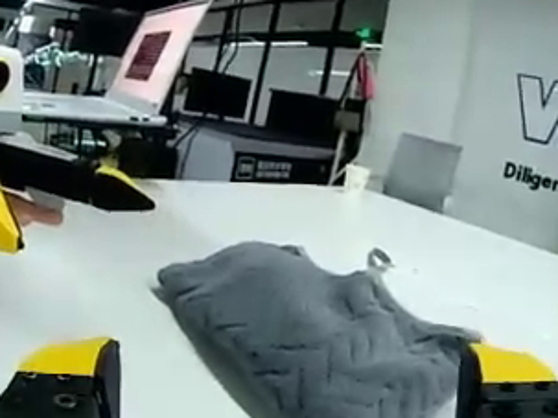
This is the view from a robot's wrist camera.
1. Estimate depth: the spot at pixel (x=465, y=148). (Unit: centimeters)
256.9cm
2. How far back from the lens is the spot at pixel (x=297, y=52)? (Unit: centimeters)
413.3cm
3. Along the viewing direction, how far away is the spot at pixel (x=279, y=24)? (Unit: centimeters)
432.4cm
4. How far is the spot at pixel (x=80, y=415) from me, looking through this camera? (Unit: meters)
0.066m
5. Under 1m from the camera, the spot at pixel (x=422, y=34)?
Nope
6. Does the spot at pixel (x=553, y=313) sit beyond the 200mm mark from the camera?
Yep
